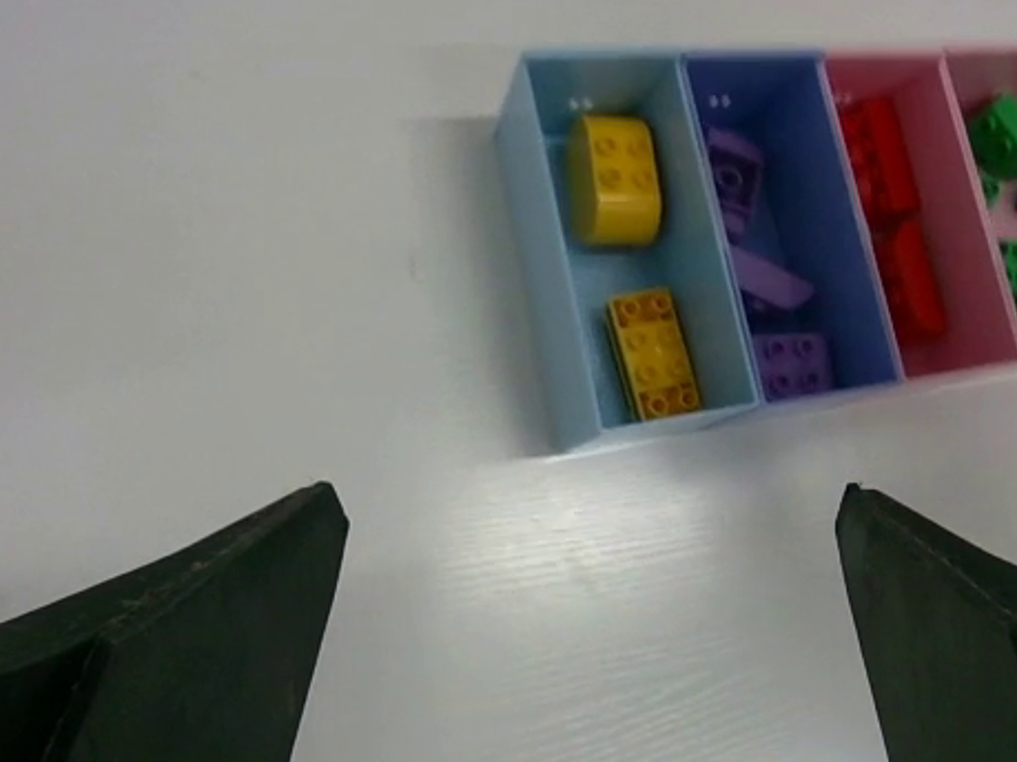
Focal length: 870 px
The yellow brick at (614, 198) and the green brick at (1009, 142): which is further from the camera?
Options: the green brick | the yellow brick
the green brick
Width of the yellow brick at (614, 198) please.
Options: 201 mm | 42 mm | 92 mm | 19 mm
42 mm
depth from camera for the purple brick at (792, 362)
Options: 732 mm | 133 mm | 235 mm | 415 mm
415 mm
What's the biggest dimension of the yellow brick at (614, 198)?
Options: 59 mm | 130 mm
59 mm
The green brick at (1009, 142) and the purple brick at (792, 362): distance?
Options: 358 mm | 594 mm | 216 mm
216 mm
